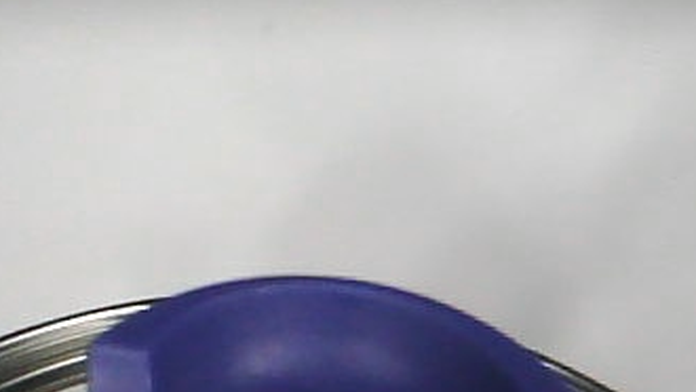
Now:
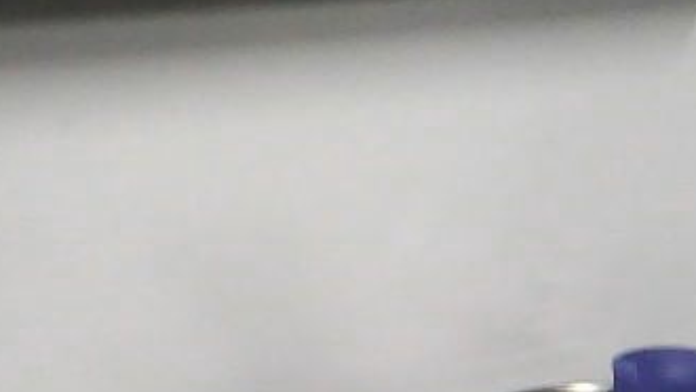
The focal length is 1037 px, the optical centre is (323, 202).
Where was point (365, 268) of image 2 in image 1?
[604, 239]
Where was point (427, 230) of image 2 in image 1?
[688, 204]
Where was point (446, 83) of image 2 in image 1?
out of view
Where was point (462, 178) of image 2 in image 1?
out of view
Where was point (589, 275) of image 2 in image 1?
out of view
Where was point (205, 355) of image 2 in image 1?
hidden
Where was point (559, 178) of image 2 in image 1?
out of view
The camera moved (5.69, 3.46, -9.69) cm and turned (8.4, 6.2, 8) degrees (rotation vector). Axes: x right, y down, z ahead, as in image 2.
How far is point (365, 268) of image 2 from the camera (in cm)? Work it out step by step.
Same point in image 1: (604, 239)
Lens distortion: small
Without the rotation = (604, 239) rotated by (-8.4, -6.2, -8) degrees = (503, 358)
Shift in x = 503 - 365 = 138 px
Pixels from centre = 503 - 323 = 180 px
Depth = (focal length * move right - pixels from centre * move ahead) / shift = (1037 * 5.69 - 180 * (-9.69)) / 138 = (5900.53 - (-1744.2)) / 138 = 7644.73 / 138 = 55.4 cm
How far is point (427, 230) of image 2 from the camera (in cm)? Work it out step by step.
Same point in image 1: (688, 204)
Lens distortion: small
Without the rotation = (688, 204) rotated by (-8.4, -6.2, -8) degrees = (576, 312)
Shift in x = 576 - 427 = 149 px
Pixels from centre = 576 - 323 = 253 px
Depth = (focal length * move right - pixels from centre * move ahead) / shift = (1037 * 5.69 - 253 * (-9.69)) / 149 = (5900.53 - (-2451.57)) / 149 = 8352.1 / 149 = 56.1 cm
